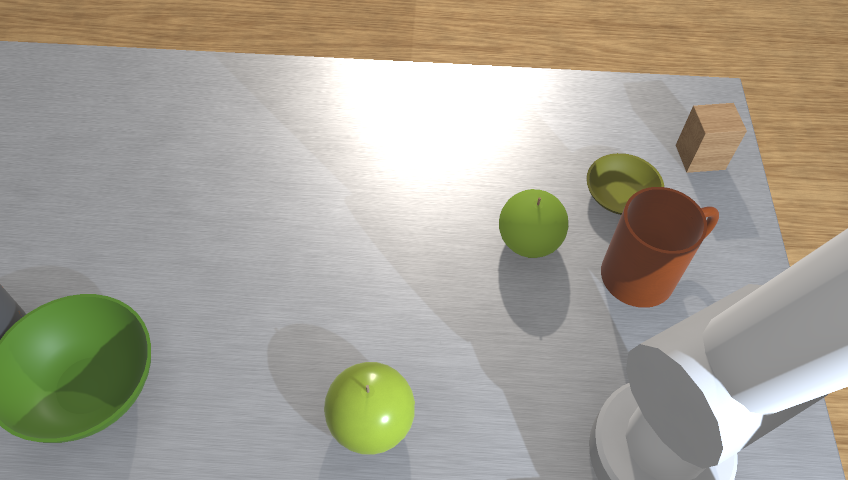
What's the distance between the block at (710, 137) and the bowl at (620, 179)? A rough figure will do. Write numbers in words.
Four inches.
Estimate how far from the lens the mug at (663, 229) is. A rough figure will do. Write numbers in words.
Twenty-nine inches.
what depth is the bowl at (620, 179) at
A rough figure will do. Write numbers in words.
Thirty-three inches.
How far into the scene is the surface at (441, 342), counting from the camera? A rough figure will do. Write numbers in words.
Twenty-eight inches.
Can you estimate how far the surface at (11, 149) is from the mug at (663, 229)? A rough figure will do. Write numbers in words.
Twenty-eight inches.
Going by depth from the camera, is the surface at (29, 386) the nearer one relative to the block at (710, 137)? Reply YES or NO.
YES.
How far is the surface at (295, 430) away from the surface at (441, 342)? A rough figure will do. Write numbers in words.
Six inches.
